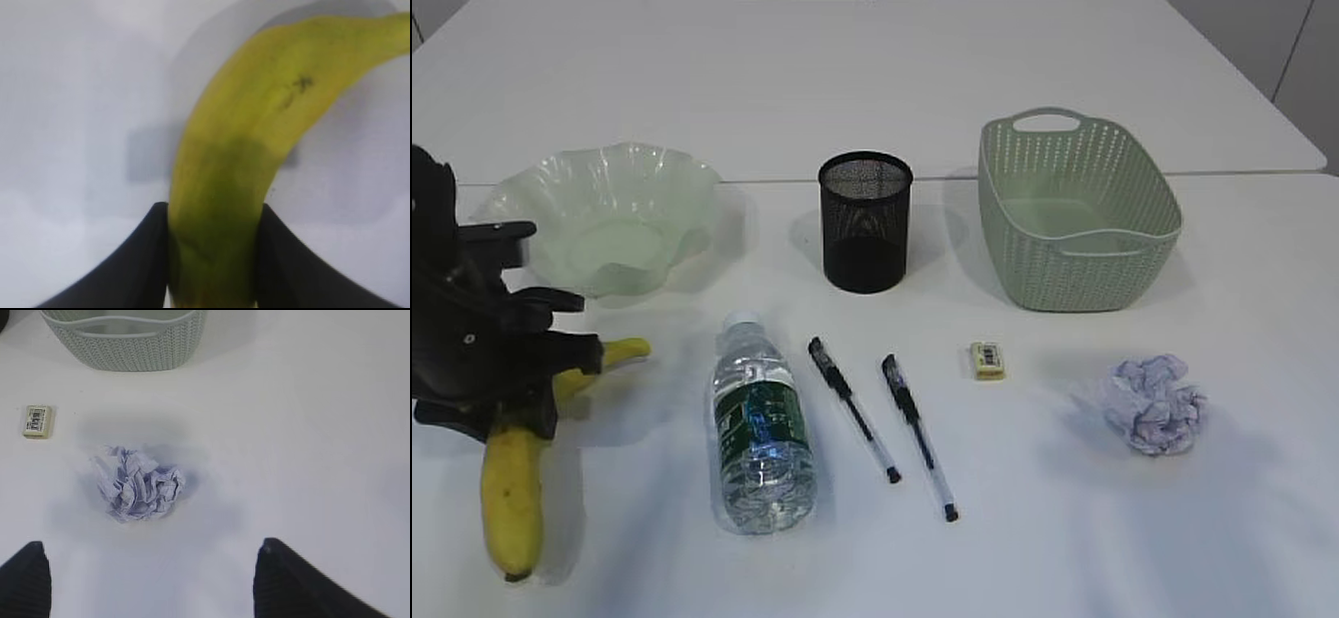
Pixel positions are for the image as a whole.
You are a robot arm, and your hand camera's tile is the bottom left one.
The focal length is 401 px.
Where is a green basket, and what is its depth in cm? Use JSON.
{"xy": [123, 336], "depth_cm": 33.5}
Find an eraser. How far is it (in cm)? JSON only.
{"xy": [36, 421], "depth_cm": 39.3}
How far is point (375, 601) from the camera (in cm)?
31.8
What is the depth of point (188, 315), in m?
0.314
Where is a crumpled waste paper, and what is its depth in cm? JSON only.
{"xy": [138, 485], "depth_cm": 32.8}
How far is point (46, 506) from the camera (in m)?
0.376
